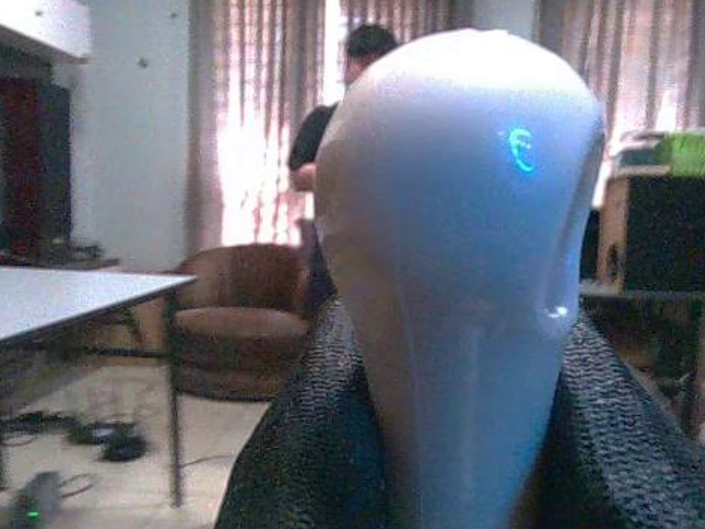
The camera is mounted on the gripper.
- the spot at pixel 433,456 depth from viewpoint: 6.2 cm
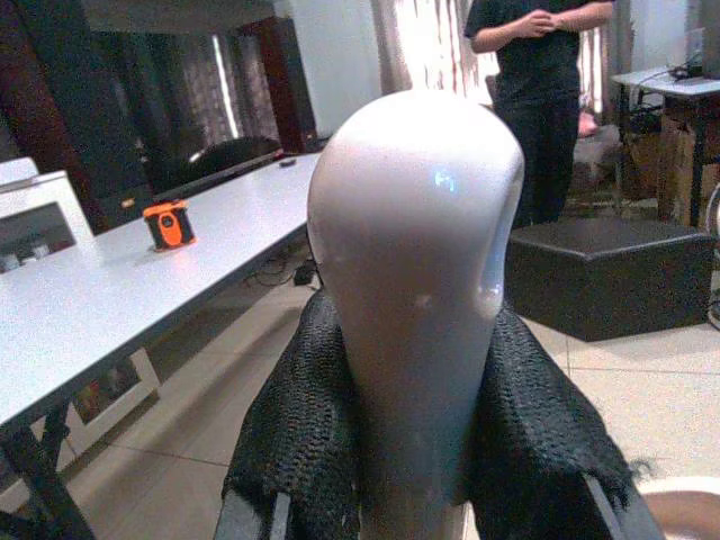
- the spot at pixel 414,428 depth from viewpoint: 6.3 cm
